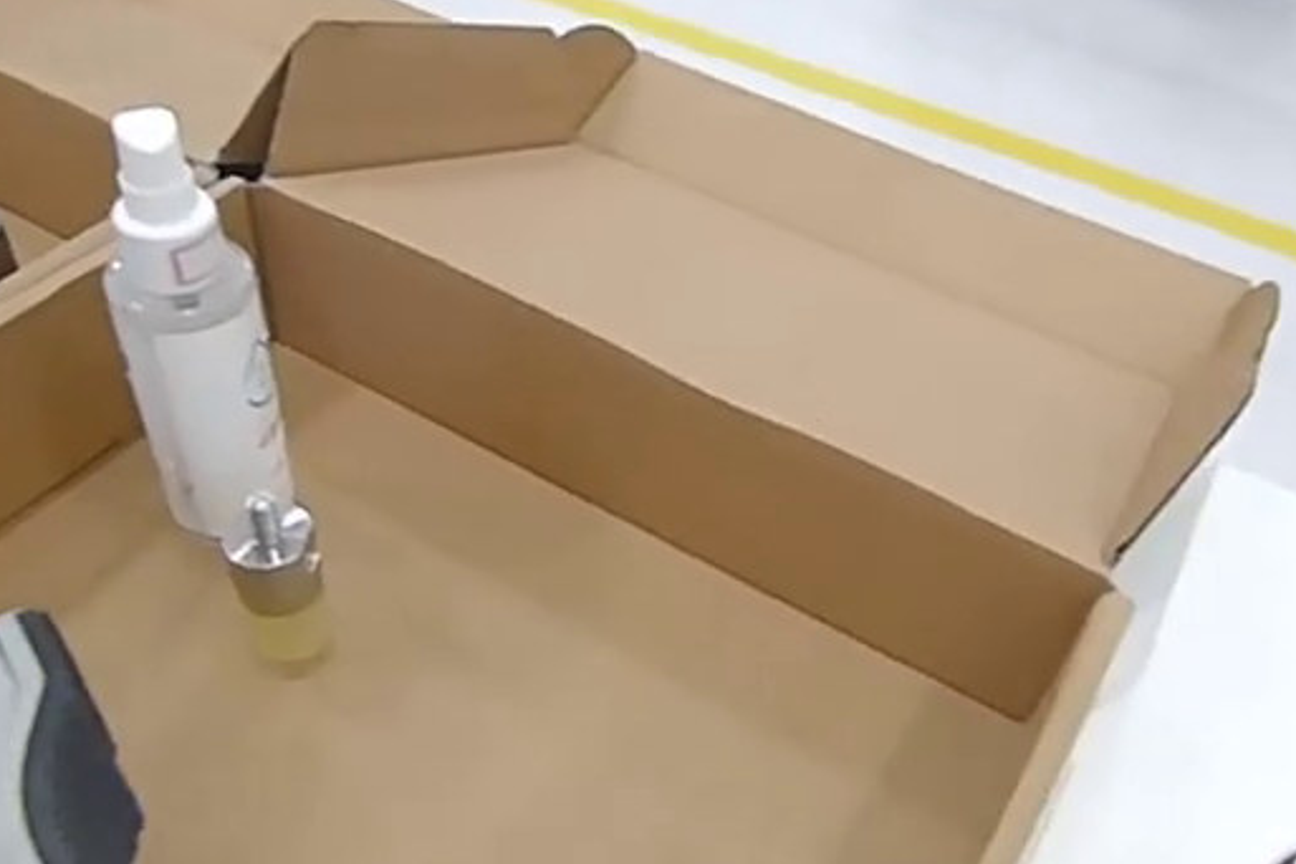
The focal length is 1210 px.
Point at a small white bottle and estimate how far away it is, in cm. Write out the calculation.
Location: (185, 291)
Opposite edges: (118, 341), (260, 304)
Size in pixels = sqrt((260 - 118)**2 + (341 - 304)**2) = 147 px
Actual size ~ 3.9 cm
Depth = focal length * actual size / size in pixels = 1210 * 3.9 / 147 = 32.1 cm
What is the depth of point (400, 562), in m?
0.40
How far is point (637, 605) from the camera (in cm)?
39.9
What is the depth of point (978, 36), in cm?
223.7
